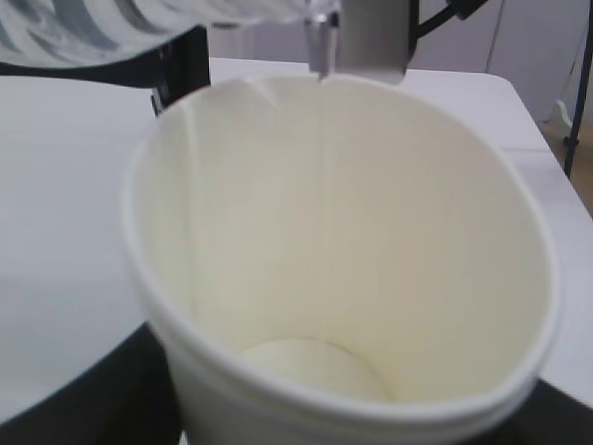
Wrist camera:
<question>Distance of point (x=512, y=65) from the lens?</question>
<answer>That's 1477 mm.</answer>
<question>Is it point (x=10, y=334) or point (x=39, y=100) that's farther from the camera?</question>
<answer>The more distant is point (x=39, y=100).</answer>
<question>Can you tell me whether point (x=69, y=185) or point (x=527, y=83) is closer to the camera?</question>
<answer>Point (x=69, y=185), by the look of it.</answer>
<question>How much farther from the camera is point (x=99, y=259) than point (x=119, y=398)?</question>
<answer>The gap is 208 mm.</answer>
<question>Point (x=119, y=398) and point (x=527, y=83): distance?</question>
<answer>It's about 1690 mm.</answer>
